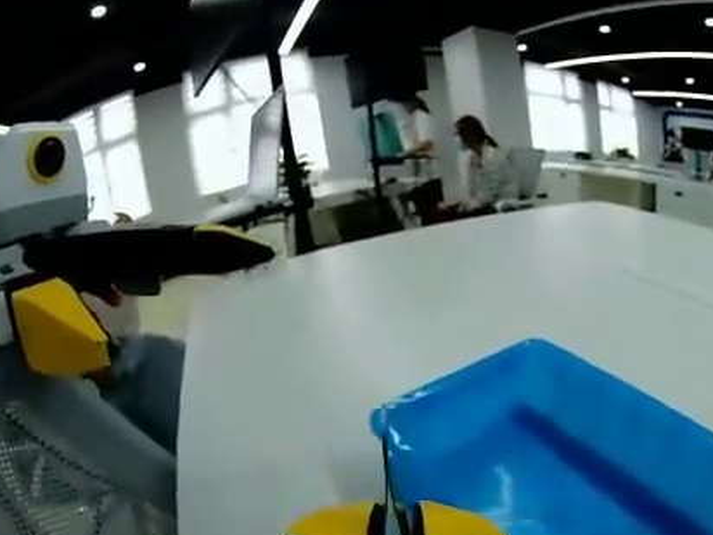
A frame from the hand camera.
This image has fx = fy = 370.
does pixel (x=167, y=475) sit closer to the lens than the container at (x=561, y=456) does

No

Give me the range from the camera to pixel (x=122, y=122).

About 3.360 metres

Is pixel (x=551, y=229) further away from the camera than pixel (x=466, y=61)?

No

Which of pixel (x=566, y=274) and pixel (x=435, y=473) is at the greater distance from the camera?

Pixel (x=566, y=274)

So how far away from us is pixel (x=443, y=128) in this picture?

About 4.407 metres

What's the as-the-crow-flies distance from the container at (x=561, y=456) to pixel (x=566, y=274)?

About 0.332 metres

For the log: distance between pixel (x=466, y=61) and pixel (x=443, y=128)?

About 1.052 metres

